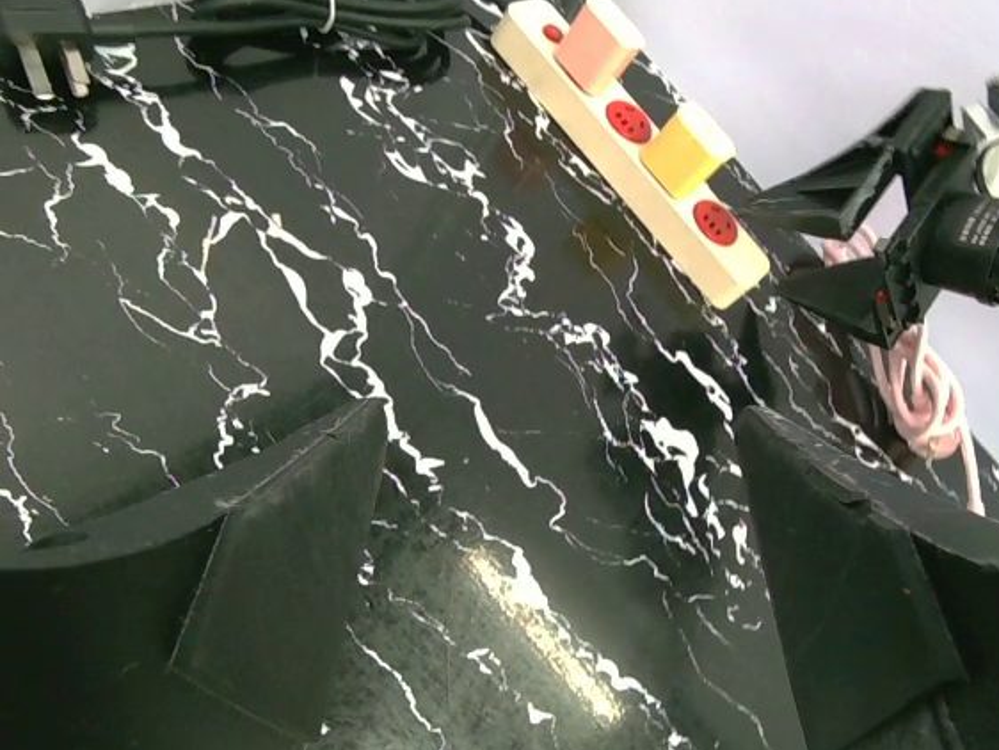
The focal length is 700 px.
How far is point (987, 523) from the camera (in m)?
0.089
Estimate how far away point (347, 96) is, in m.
0.393
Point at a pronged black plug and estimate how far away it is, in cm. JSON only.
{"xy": [45, 48], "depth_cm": 29.5}
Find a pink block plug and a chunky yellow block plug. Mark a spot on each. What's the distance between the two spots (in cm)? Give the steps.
Pink block plug: pixel (596, 45), depth: about 43.9 cm
Chunky yellow block plug: pixel (687, 150), depth: about 42.8 cm
Offset in the image plane: about 9.0 cm
Depth offset = 43.9 - 42.8 = 1.1 cm
Distance = sqrt(offset in the image plane^2 + depth offset^2) = sqrt(9.0^2 + 1.1^2) = 9.1 cm
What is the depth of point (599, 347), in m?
0.401
